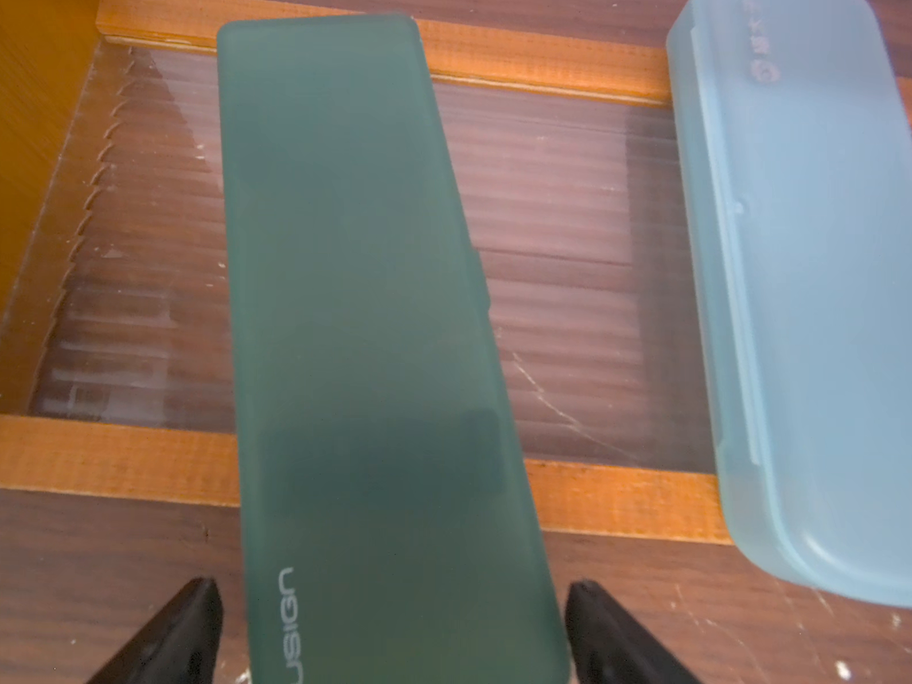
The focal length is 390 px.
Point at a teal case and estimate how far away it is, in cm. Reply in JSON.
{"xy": [399, 585], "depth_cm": 8.5}
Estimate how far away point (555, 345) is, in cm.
14.5
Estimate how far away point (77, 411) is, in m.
0.13
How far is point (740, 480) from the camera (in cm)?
11.3
